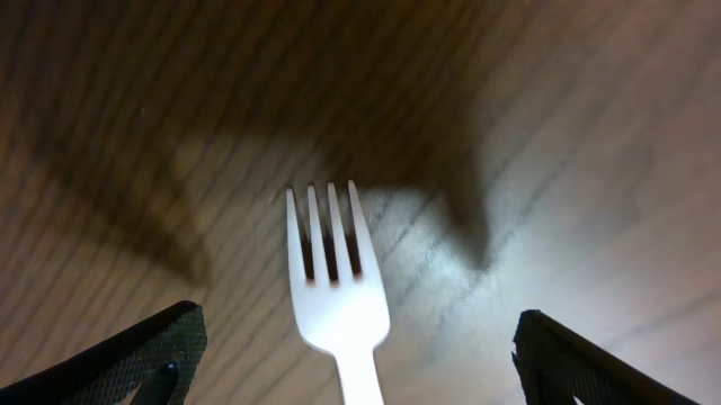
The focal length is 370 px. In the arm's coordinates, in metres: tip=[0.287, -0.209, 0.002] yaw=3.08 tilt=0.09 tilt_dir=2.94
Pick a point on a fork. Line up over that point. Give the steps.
Fork: pixel (339, 307)
Where the gripper would land: (353, 309)
Gap right in the picture ≈ -0.004 m
Gap up in the picture ≈ 0.001 m
Picture right, in the arm's axes = (cos(yaw), sin(yaw)) = (cos(3.08), sin(3.08)) = (-0.998, 0.062)
Picture up, in the arm's axes = (-sin(yaw), cos(yaw)) = (-0.062, -0.998)
Move = gap right * picture right + gap up * picture up = -0.004 * (-0.998, 0.062) + 0.001 * (-0.062, -0.998) = (0.004, -0.001) m
Target = tip + move = (0.287, -0.209) + (0.004, -0.001) = (0.291, -0.210) m
Length of the move = sqrt(0.004^2 + (-0.001)^2) = 0.004 m
Already lined up (within 0.02 m)? 0.004 < 0.02, so yes
